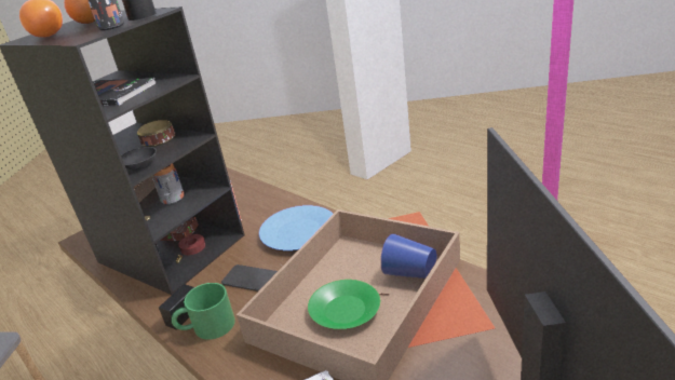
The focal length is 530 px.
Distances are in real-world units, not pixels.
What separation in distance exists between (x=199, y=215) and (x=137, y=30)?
0.514 metres

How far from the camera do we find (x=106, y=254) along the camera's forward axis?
52.04 inches

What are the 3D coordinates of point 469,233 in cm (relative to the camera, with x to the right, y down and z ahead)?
(63.5, 21.5, 266.1)

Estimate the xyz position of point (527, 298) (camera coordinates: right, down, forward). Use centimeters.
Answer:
(23.1, 13.4, 67.4)

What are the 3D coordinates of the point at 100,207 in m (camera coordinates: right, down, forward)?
(-0.553, 0.042, 1.204)

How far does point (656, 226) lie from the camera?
252.8 cm

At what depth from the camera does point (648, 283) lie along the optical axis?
222.0 cm

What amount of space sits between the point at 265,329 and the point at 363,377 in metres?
0.207

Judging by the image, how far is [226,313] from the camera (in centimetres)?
107.3

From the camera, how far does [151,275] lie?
1230mm

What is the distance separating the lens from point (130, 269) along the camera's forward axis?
1283mm

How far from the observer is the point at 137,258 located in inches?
48.30

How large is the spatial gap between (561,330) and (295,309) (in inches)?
23.58

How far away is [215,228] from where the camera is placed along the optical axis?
1.444 meters

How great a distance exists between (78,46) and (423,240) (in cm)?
80.6

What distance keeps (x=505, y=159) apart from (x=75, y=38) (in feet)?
2.685

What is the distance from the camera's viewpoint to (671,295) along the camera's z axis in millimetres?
2150
